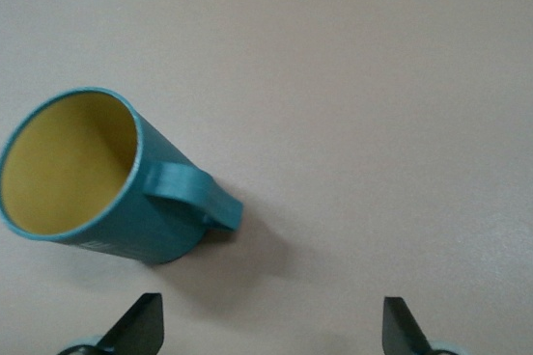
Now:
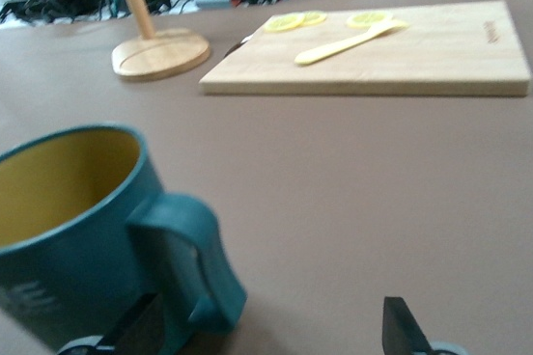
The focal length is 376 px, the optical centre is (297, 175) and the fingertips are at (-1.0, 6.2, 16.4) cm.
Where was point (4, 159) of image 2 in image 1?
[13, 140]
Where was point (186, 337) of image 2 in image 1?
[203, 232]
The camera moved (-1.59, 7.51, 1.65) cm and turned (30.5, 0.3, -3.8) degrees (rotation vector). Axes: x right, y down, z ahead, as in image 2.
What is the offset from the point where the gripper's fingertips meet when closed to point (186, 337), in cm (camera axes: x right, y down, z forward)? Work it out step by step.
Same point in image 1: (203, 232)
Lens distortion: small
Corrected for the turn = (203, 232) rotated by (-30.5, -0.3, 3.8) degrees = (163, 471)
Shift in y = 471 - 337 = 134 px
Pixels from centre = 471 - 175 = 296 px
Depth = (focal length · move down - pixels from centre · move ahead) / shift = (376 · 7.51 - 296 · 1.65) / 134 = (2823.76 - 488.4) / 134 = 2335.36 / 134 = 17.4 cm
Right of the camera = (x - centre x) · depth / focal length = (186 - 297) · 17.4 / 376 = -5.1 cm
Down from the camera = (y - centre y) · depth / focal length = (337 - 175) · 17.4 / 376 = 7.5 cm
From the fingertips = (right, down, depth) - fingertips = (-5.1, 7.5, 17.4) - (-1.0, 6.2, 16.4) = (-4.1, 1.3, 1.0) cm
Would the fingertips close on that exact spot? maybe
